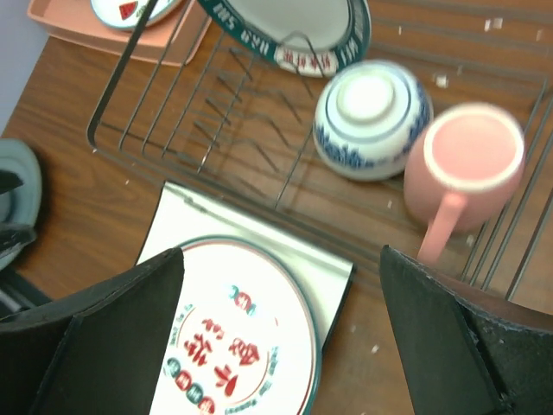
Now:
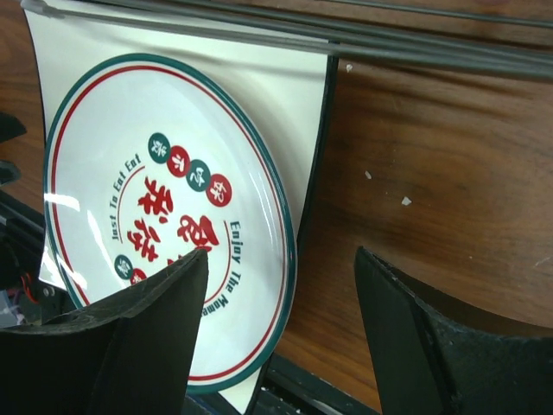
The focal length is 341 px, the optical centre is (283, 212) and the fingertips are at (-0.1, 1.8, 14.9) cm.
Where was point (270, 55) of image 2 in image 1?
[316, 253]
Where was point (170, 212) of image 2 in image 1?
[226, 333]
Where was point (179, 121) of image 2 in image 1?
[250, 279]
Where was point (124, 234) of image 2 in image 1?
[182, 342]
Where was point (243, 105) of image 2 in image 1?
[296, 280]
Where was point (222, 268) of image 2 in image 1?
[258, 377]
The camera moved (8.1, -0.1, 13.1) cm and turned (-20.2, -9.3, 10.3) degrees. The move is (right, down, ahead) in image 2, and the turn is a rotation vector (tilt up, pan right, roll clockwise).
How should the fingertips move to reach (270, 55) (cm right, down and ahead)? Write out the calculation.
In image 1: (316, 253)
Lens distortion: small
Corrected for the turn = (316, 253) rotated by (20.2, 9.3, -10.3) degrees = (371, 119)
Shift in x = 371 - 270 = 101 px
Pixels from centre = 371 - 283 = 88 px
Depth = (focal length · move right - pixels from centre · move ahead) / shift = (341 · 8.1 - 88 · 13.1) / 101 = (2762.1 - 1152.8) / 101 = 1609.3 / 101 = 15.9 cm
Right of the camera = (x - centre x) · depth / focal length = (270 - 283) · 15.9 / 341 = -0.6 cm
Down from the camera = (y - centre y) · depth / focal length = (55 - 212) · 15.9 / 341 = -7.3 cm
Offset = (right, down, depth) - fingertips = (-0.6, -7.3, 15.9) - (-0.1, 1.8, 14.9) = (-0.5, -9.1, 1.0) cm
Would closing now pinch that exact spot? no
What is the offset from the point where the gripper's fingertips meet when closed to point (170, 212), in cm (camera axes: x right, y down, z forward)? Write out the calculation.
In image 1: (226, 333)
Lens distortion: small
Corrected for the turn = (226, 333) rotated by (20.2, 9.3, -10.3) degrees = (294, 211)
Shift in x = 294 - 170 = 124 px
Pixels from centre = 294 - 283 = 11 px
Depth = (focal length · move right - pixels from centre · move ahead) / shift = (341 · 8.1 - 11 · 13.1) / 124 = (2762.1 - 144.1) / 124 = 2618 / 124 = 21.1 cm
Right of the camera = (x - centre x) · depth / focal length = (170 - 283) · 21.1 / 341 = -7.0 cm
Down from the camera = (y - centre y) · depth / focal length = (212 - 212) · 21.1 / 341 = 0.0 cm
Offset = (right, down, depth) - fingertips = (-7.0, 0.0, 21.1) - (-0.1, 1.8, 14.9) = (-6.9, -1.8, 6.2) cm
Would closing now pinch that exact spot? no
